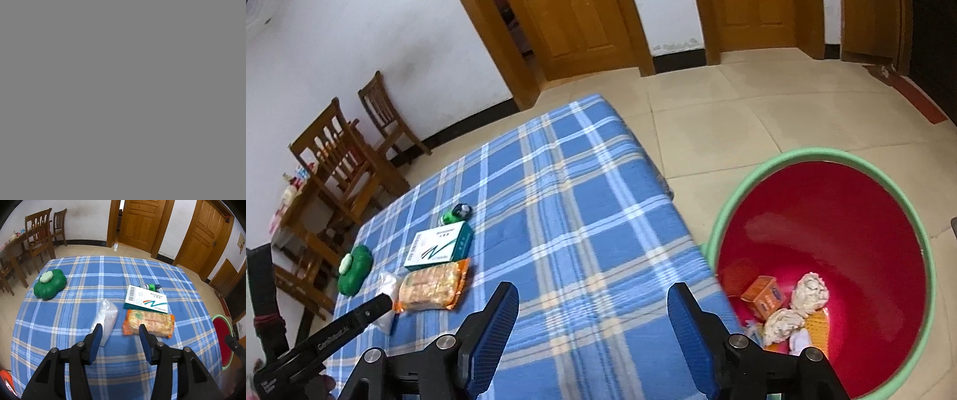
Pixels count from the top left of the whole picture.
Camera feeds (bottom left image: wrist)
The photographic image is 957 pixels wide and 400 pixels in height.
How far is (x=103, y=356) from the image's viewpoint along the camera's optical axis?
12.8cm

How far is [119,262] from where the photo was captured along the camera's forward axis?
283mm

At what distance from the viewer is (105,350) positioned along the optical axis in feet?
0.441

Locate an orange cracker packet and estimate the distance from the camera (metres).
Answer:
(150, 324), 0.148 metres

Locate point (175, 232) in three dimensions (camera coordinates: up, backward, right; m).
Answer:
(1.149, -1.072, 0.891)

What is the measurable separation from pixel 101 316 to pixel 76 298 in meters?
0.080

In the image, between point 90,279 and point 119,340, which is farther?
point 90,279

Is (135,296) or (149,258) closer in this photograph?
(135,296)

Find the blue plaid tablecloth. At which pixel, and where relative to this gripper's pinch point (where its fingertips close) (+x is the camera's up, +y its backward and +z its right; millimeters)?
[86,272], offset (115, -107, -98)

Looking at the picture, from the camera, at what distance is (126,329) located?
146 mm

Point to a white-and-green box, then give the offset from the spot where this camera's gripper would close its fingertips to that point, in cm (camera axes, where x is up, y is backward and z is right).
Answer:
(146, 300), offset (3.8, -5.0, 4.7)

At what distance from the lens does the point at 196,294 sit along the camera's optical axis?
0.257 meters

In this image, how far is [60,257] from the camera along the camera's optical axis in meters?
1.294

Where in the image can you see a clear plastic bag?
(107,317)

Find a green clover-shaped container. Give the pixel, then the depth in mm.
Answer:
(49, 283), 165 mm

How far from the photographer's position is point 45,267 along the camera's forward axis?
0.779ft

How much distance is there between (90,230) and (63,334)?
1.932m

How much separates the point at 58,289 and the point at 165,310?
0.772ft

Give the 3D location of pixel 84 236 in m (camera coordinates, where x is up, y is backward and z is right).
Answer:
(1.324, -1.453, -0.761)

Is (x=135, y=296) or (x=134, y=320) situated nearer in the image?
(x=134, y=320)

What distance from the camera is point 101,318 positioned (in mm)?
144

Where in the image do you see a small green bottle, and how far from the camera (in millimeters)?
(151,287), 206 millimeters

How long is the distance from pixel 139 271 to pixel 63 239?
2.132m
